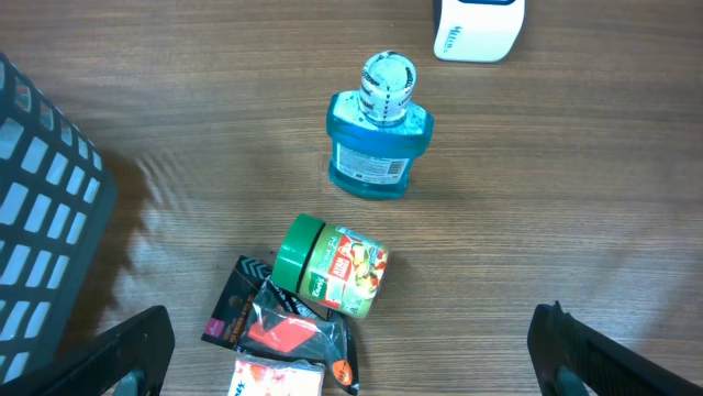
**Question:** From the camera's view, if a tape measure were pulled out from the gripper to reach the white barcode scanner, which way would it extend, right or left?
**Answer:** right

**Question:** If they were exactly equal in size, which would fill less of the frame: the white barcode scanner or the mouthwash bottle located at (379, 125)?
**Answer:** the white barcode scanner

**Question:** If they were exactly equal in size, which would fill less of the frame: the mouthwash bottle located at (379, 125) or the white barcode scanner?
**Answer:** the white barcode scanner

**Question:** Which edge of the white barcode scanner, left or right as the camera sees it, should a person grab to hold it at the end farthest from the gripper?
**Answer:** right

